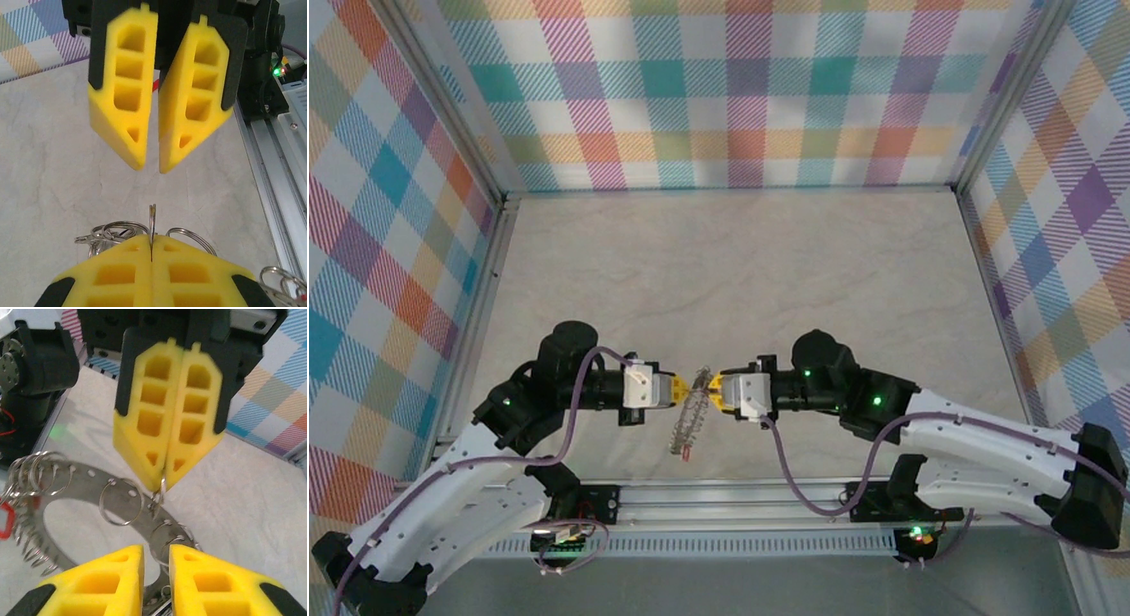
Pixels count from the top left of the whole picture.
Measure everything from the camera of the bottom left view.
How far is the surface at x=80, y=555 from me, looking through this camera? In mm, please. 308 mm
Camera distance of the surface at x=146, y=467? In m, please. 0.108 m
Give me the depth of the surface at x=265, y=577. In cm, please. 6.6 cm
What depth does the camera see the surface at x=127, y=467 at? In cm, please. 43.4 cm
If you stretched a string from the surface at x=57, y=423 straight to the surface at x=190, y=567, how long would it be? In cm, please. 39.8 cm
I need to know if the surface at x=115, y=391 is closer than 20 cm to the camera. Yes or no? No
